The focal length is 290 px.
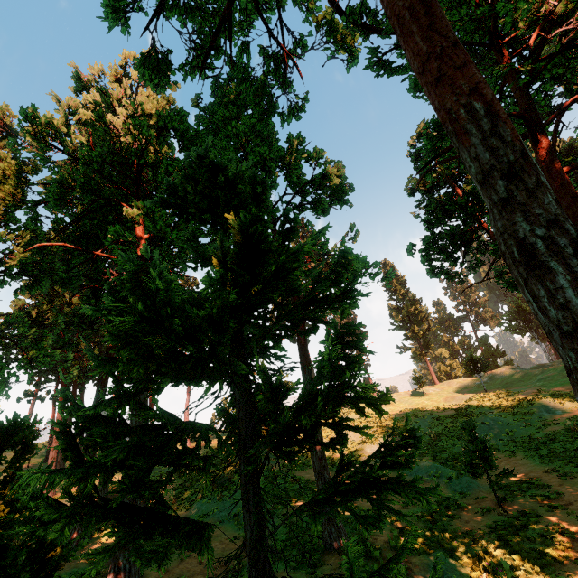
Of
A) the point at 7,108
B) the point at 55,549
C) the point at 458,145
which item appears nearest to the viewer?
the point at 458,145

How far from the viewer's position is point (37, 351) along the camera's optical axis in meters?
12.7

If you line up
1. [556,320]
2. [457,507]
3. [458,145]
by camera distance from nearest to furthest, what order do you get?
[556,320] → [458,145] → [457,507]

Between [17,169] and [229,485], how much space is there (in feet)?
68.8

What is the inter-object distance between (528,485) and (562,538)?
4.89 metres

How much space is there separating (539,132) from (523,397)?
1070 inches

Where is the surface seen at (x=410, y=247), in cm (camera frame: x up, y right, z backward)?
(299, 883, -2102)

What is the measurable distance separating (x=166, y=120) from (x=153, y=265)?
40.9 feet

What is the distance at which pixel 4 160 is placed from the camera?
1448 centimetres

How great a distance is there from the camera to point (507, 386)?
120 ft

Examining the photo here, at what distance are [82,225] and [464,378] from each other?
5310cm

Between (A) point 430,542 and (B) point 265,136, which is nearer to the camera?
(A) point 430,542

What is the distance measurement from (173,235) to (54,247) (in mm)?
9180

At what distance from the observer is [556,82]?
9.90 m

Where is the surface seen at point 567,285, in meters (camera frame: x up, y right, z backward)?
(0.04, 3.10, -3.21)

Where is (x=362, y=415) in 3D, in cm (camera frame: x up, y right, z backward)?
(-192, 111, -436)

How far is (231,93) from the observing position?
13969 mm

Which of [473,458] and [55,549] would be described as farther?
[473,458]

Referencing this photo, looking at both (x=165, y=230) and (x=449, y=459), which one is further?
(x=449, y=459)

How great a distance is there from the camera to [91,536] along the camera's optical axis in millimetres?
15203

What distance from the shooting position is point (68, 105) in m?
12.3

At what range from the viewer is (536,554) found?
360 inches

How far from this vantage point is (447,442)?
72.1 feet
